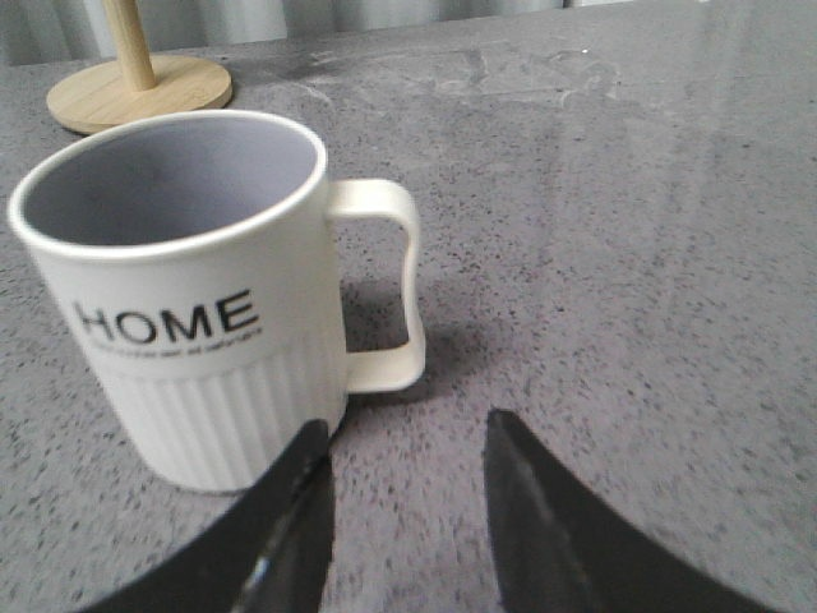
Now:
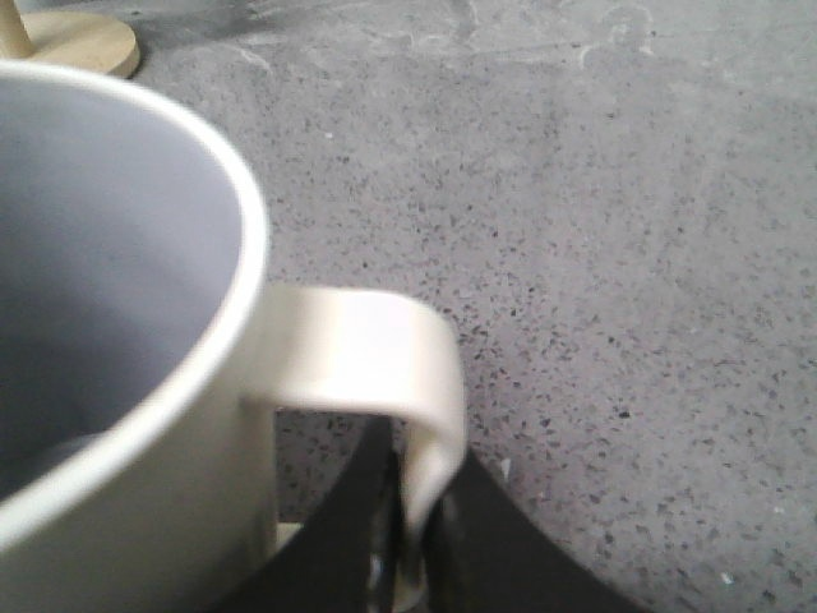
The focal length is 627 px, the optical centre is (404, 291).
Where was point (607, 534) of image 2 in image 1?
[541, 362]
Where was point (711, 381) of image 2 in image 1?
[617, 293]
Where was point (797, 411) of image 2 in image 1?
[666, 309]
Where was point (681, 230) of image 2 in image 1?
[614, 212]
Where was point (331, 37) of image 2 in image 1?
[374, 80]
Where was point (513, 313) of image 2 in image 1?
[497, 256]
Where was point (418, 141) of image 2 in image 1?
[438, 152]
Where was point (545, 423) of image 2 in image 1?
[512, 313]
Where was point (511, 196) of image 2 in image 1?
[502, 189]
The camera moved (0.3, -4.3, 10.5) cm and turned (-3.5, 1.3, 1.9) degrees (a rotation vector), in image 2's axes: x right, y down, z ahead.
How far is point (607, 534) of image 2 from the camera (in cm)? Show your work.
Match in image 1: (541, 362)
Lens distortion: small
With the camera's turn undone = (541, 362) rotated by (3.5, -1.3, -1.9) degrees = (527, 319)
Disparity in y = 319 - 534 = -215 px
Pixels from centre = 319 - 291 = 28 px
Depth = (focal length × move down - pixels from centre × move ahead) / disparity = (627 × (-4.3) - 28 × 10.5) / (-215) = (-2696.1 - 294) / (-215) = -2990.1 / (-215) = 13.9 cm
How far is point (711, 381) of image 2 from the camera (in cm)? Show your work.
Match in image 1: (617, 293)
Lens distortion: small
With the camera's turn undone = (617, 293) rotated by (3.5, -1.3, -1.9) degrees = (601, 248)
Disparity in y = 248 - 381 = -133 px
Pixels from centre = 248 - 291 = -43 px
Depth = (focal length × move down - pixels from centre × move ahead) / disparity = (627 × (-4.3) - (-43) × 10.5) / (-133) = (-2696.1 - (-451.5)) / (-133) = -2244.6 / (-133) = 16.9 cm
